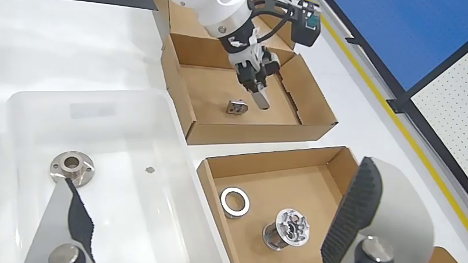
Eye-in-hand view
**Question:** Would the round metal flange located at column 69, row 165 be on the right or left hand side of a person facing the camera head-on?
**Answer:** right

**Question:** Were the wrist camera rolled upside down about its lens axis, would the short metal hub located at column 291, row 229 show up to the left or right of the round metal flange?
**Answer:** left

